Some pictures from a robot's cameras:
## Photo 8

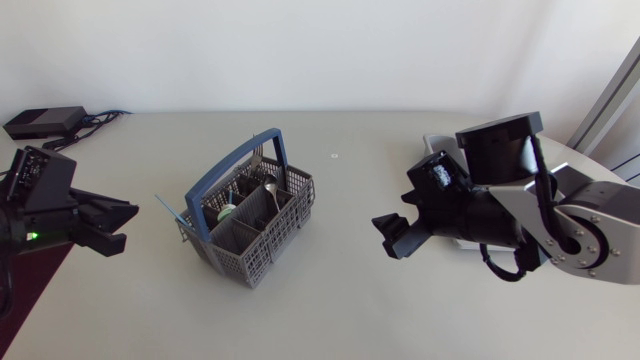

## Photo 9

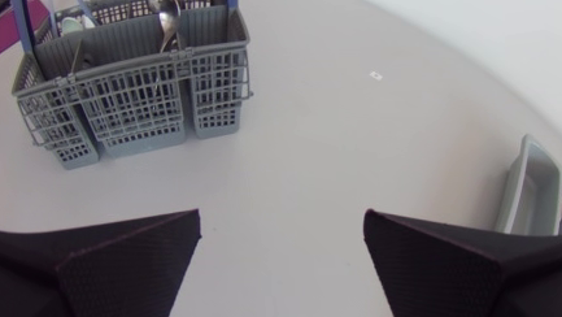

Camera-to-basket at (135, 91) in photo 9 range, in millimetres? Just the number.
240
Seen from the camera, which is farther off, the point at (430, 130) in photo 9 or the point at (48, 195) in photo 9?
point at (430, 130) in photo 9
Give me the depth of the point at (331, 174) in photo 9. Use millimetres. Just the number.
309
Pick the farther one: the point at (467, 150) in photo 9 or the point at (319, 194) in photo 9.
point at (467, 150) in photo 9
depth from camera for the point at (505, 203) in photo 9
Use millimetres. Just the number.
285
